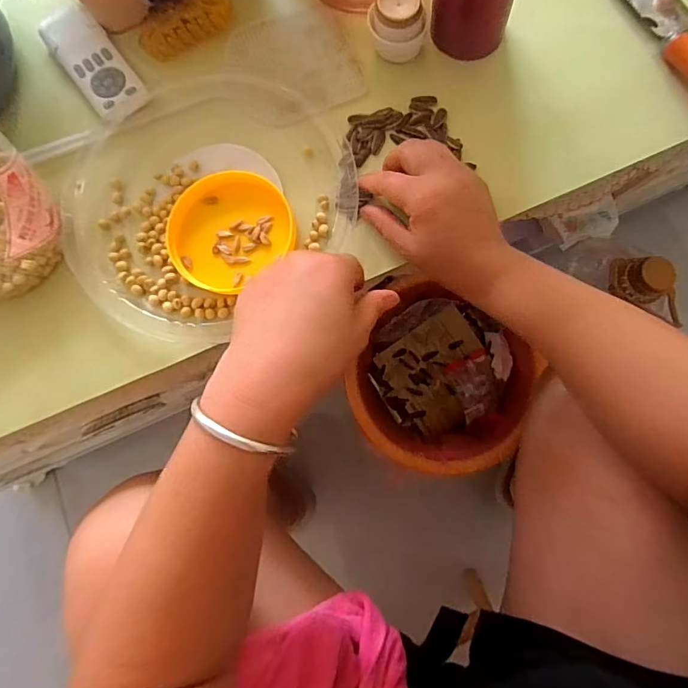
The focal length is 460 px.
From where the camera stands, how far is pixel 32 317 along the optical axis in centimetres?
40.4

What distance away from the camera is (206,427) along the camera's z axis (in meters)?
0.265

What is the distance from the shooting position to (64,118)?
42.5 centimetres

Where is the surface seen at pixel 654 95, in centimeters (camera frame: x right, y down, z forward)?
(27.4, -21.9, 34.6)

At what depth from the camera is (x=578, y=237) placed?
0.643 metres

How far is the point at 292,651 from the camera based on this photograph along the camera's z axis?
14.78 inches

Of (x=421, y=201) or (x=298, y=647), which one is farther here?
(x=298, y=647)

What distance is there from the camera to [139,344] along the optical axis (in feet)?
1.258

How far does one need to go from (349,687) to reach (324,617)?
5.1cm

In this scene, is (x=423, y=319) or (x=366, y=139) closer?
(x=366, y=139)

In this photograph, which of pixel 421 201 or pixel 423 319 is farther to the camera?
pixel 423 319

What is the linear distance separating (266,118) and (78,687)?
1.322ft

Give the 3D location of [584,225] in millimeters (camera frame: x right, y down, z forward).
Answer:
(370, -183, 640)

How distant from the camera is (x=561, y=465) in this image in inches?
15.10

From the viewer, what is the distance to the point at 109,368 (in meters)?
0.394

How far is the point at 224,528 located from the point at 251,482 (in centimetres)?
2.8

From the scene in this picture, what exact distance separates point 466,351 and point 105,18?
0.548 meters

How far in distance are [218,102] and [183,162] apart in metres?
0.065

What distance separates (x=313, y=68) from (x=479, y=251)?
0.790 feet

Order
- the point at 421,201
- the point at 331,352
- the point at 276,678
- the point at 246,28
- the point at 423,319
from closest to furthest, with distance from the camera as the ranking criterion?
the point at 331,352 → the point at 421,201 → the point at 276,678 → the point at 246,28 → the point at 423,319

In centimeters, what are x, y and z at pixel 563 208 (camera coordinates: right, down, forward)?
(21.3, -13.2, 40.5)

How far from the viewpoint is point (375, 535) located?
2.731 ft

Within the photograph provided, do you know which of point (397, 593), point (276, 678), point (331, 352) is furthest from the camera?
point (397, 593)
